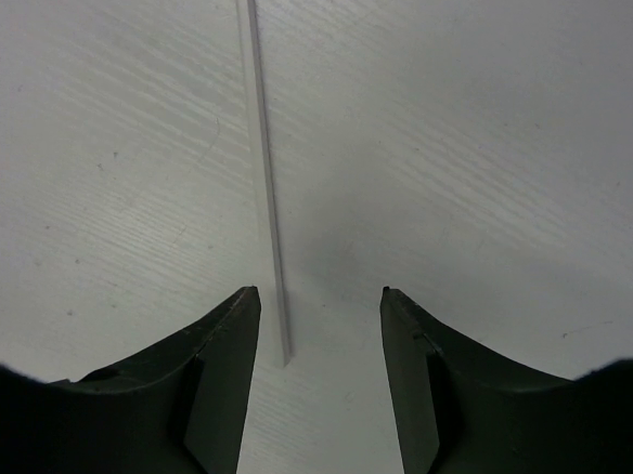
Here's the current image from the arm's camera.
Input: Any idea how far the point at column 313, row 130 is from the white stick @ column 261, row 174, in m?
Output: About 0.026 meters, straight-line.
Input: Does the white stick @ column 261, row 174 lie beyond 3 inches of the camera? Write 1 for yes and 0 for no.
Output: 1
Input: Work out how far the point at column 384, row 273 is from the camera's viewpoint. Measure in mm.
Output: 176 millimeters.
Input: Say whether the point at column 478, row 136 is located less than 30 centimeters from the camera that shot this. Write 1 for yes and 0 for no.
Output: 1
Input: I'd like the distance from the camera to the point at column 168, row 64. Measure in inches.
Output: Roughly 6.1 inches.
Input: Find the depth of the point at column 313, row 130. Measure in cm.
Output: 16.1 centimeters from the camera.
